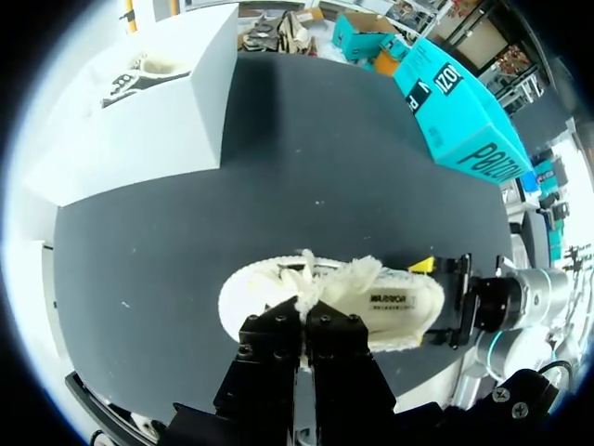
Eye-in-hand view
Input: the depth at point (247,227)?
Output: About 21.7 centimeters
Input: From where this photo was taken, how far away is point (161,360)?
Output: About 15.8 centimeters
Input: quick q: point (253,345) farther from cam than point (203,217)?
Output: No
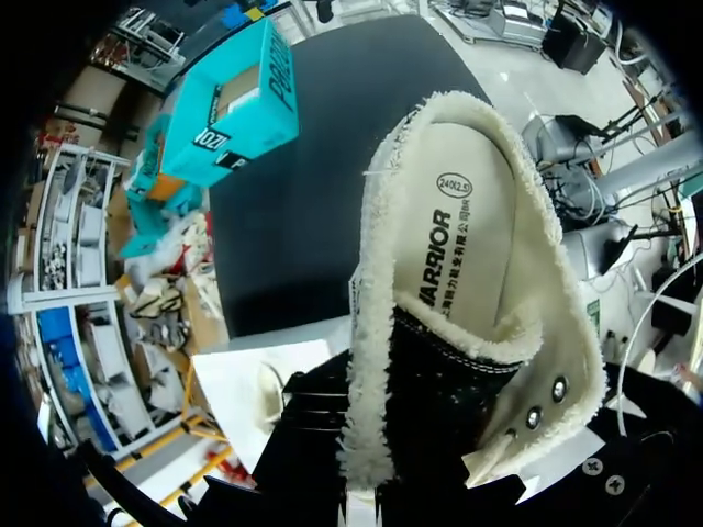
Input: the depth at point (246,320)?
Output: About 45.6 centimeters
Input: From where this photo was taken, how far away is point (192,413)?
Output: About 138.9 centimeters
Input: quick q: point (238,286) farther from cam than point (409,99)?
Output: Yes
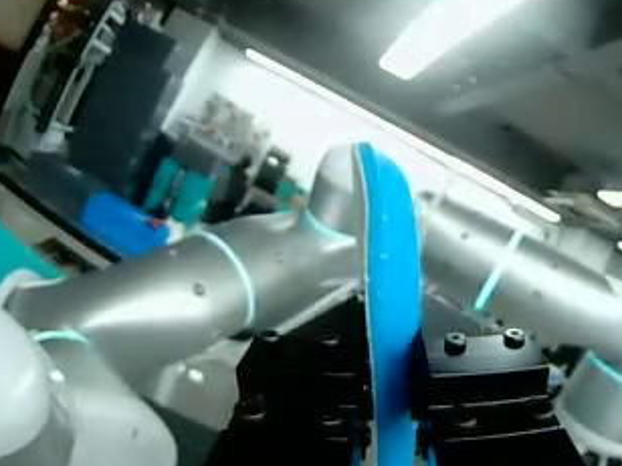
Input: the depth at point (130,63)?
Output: About 185.4 centimeters
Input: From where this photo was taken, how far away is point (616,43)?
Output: About 179.5 centimeters
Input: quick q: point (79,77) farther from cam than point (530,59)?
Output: Yes
